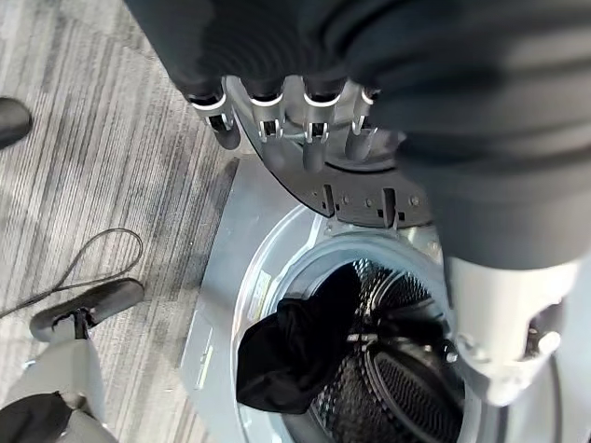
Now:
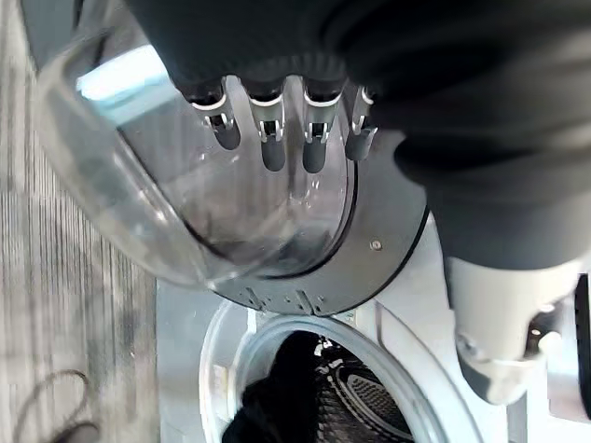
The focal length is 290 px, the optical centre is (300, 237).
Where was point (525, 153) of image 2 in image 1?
on the gripper
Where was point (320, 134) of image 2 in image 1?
on the gripper
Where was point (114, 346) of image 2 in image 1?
[179, 226]
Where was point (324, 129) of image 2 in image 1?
on the gripper
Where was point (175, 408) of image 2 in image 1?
[211, 301]
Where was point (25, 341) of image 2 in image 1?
[113, 185]
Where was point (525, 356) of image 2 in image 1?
on the gripper
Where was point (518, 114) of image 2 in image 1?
on the gripper
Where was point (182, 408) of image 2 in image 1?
[217, 302]
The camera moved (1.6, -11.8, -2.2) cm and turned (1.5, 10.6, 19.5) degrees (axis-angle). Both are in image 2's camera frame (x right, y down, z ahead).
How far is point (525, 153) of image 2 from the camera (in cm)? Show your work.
Match in image 1: it moves with the camera, so can't triangulate
Depth ≈ 5.2 cm
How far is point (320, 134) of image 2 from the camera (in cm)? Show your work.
Match in image 1: it moves with the camera, so can't triangulate
Depth ≈ 14.6 cm
